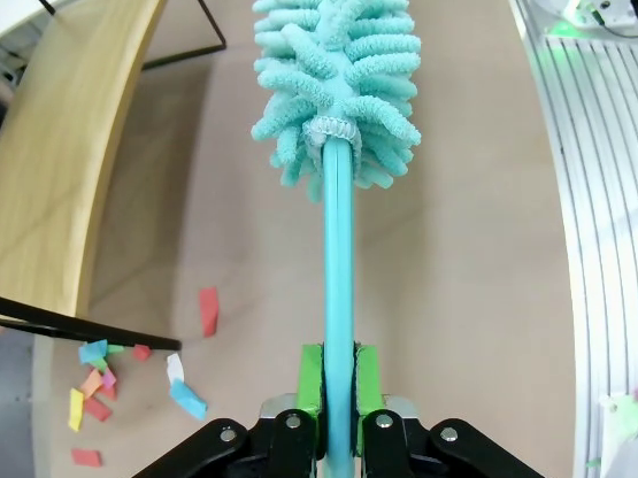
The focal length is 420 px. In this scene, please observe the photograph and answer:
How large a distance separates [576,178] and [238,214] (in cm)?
46.3

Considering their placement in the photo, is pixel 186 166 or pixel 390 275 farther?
pixel 186 166

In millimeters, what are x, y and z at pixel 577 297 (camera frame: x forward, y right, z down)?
(469, 337, 74)

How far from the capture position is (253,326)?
403mm

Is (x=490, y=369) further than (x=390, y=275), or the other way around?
(x=390, y=275)

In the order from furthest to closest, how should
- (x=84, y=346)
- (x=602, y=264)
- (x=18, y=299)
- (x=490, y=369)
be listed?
(x=602, y=264), (x=84, y=346), (x=490, y=369), (x=18, y=299)

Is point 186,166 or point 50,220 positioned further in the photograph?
point 186,166

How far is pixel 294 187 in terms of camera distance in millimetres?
441

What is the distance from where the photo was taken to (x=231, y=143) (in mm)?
478

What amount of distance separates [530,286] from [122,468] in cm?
47.3

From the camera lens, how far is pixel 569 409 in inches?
12.39

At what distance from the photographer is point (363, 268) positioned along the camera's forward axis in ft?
1.308

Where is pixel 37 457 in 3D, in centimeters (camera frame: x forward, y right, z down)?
(130.4, -120.7, 90.8)

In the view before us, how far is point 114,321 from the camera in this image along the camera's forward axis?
0.441m

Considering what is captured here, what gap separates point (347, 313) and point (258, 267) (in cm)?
29.9

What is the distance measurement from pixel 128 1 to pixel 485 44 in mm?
425

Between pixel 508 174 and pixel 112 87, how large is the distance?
1.295 ft

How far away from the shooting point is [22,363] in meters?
1.388

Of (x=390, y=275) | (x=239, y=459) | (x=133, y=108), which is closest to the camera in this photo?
(x=239, y=459)

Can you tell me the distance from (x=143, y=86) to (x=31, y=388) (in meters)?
1.495

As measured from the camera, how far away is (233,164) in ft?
1.534

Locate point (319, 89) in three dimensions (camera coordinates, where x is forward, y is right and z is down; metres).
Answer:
(0.139, 0.000, -0.052)

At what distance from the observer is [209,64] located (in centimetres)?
53.0
